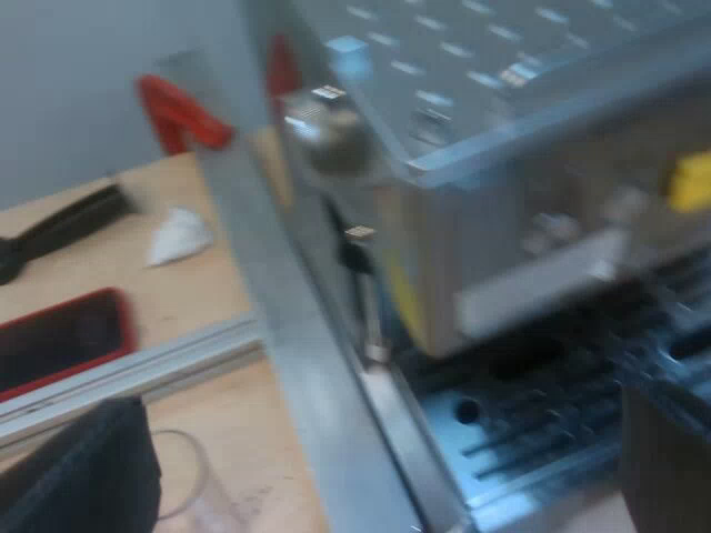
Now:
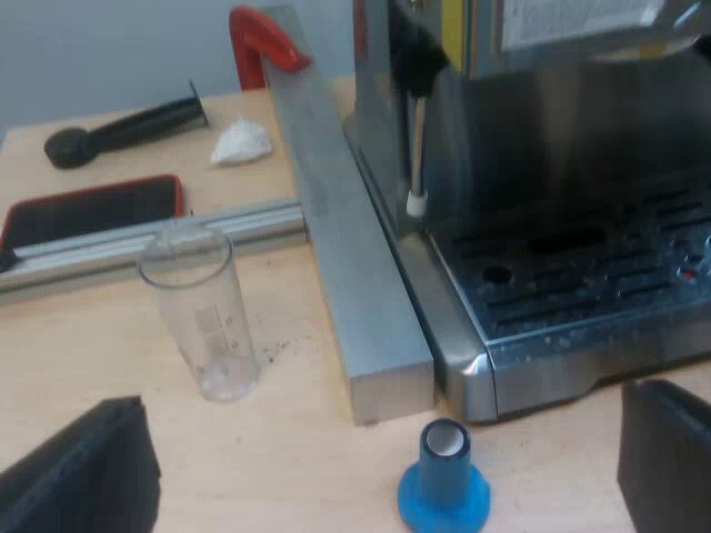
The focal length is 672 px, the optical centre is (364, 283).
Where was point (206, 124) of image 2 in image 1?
[133, 210]
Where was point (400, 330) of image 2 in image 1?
[382, 494]
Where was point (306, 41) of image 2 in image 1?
[226, 103]
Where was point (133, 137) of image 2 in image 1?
[59, 237]
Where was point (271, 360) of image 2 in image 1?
[256, 511]
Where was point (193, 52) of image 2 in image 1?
[104, 117]
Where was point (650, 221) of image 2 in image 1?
[606, 326]
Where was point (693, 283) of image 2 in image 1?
hidden
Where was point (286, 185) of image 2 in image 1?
[233, 280]
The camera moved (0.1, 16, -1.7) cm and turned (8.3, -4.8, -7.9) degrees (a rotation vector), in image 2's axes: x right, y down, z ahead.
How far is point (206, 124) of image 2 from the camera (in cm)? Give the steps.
Same point in image 1: (133, 210)
Lens distortion: small
With the camera's turn undone = (133, 210) rotated by (-8.3, 4.8, 7.9) degrees = (201, 282)
Shift in y = 282 - 124 = 158 px
Pixels from centre = 282 - 283 = -1 px
Depth = (focal length · move down - pixels from centre · move ahead) / shift = (672 · 16 - (-1) · (-1.7)) / 158 = (10752 - 1.7) / 158 = 10750.3 / 158 = 68.0 cm
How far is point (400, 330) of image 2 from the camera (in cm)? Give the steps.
Same point in image 1: (382, 494)
Lens distortion: small
With the camera's turn undone = (382, 494) rotated by (-8.3, 4.8, 7.9) degrees = (403, 612)
Shift in y = 612 - 330 = 282 px
Pixels from centre = 612 - 283 = 329 px
Depth = (focal length · move down - pixels from centre · move ahead) / shift = (672 · 16 - 329 · (-1.7)) / 282 = (10752 - (-559.3)) / 282 = 11311.3 / 282 = 40.1 cm
